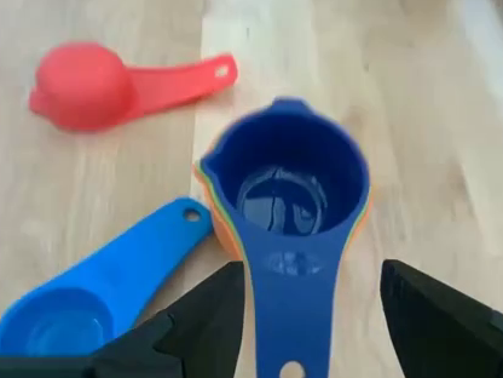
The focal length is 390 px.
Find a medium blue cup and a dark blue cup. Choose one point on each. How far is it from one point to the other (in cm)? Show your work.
Medium blue cup: at (84, 305), depth ≈ 19.1 cm
Dark blue cup: at (288, 196), depth ≈ 22.8 cm
Offset across the image ≈ 11.5 cm
Depth offset = 22.8 - 19.1 = 3.7 cm
Total distance = √(offset across the image² + depth offset²) = √(11.5² + 3.7²) = 12.1 cm
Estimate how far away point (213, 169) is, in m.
0.19
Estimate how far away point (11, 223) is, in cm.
22.1
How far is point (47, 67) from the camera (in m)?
0.24
